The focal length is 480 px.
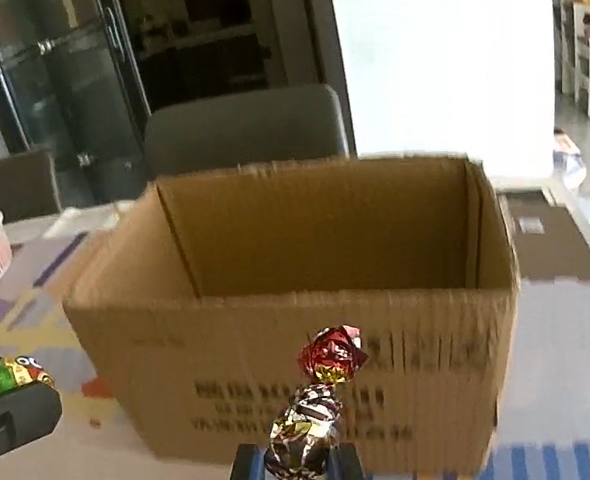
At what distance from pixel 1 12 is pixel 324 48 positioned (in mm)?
1346

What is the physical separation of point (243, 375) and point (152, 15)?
12.839 feet

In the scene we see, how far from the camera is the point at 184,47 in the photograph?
332.8cm

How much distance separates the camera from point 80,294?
0.836 feet

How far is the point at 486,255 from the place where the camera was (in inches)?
10.76

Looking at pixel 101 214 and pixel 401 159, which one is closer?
pixel 401 159

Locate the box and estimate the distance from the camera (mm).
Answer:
[237, 344], 223 mm

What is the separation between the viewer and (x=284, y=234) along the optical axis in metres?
0.359

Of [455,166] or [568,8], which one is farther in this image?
[568,8]

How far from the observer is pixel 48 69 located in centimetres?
166.1

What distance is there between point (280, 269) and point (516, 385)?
0.664ft

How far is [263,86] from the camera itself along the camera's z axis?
11.066ft

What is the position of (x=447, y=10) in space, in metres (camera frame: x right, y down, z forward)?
(0.405, -0.644, 1.167)

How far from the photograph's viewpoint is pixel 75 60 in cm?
162.3

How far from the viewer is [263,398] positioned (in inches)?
9.66

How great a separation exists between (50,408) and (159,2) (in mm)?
3943

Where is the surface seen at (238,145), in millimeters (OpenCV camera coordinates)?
(-95, -164, 811)

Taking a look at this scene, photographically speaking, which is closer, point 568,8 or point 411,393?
point 411,393

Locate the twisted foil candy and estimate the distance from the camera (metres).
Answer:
(306, 425), 0.113 metres
